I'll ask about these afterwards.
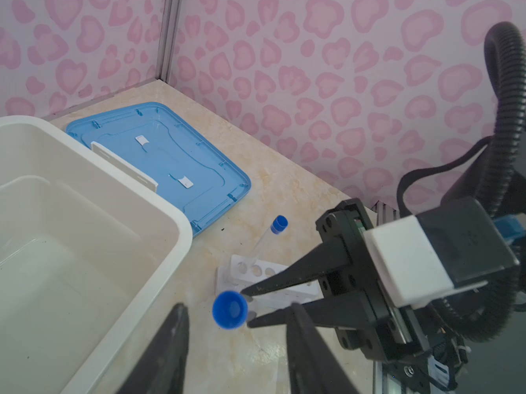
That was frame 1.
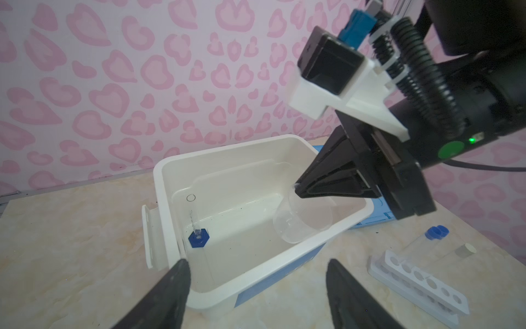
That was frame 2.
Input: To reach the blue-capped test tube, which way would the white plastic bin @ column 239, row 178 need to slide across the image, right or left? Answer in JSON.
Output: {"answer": "right"}
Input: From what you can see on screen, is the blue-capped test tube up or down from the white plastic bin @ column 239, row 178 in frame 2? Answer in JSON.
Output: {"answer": "down"}
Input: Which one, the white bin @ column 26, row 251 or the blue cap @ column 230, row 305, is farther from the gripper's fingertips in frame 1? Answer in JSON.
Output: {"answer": "white bin"}
